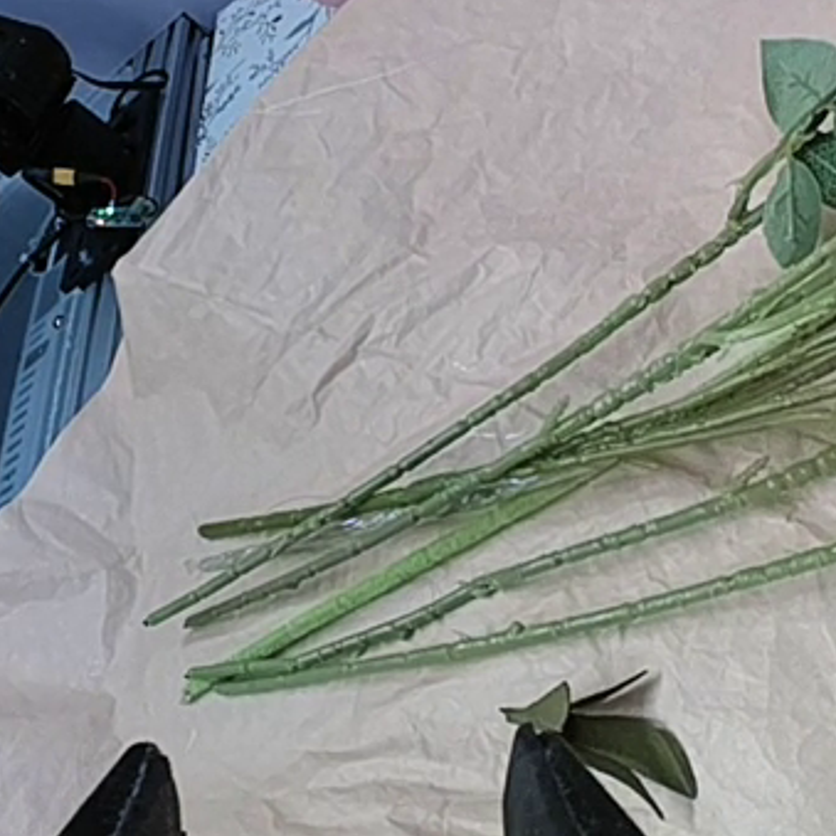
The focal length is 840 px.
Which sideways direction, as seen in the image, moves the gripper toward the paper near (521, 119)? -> right
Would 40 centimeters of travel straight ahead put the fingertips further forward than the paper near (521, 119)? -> yes
